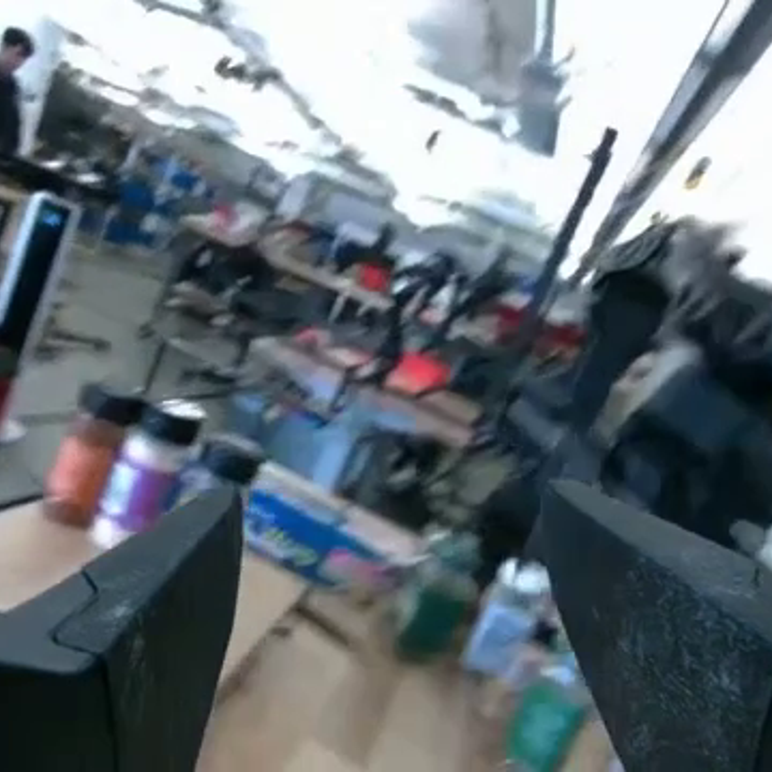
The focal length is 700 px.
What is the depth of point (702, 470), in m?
0.376
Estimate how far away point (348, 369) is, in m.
2.325
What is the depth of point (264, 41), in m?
4.290
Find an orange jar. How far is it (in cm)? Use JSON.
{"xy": [110, 408], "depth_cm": 48.1}
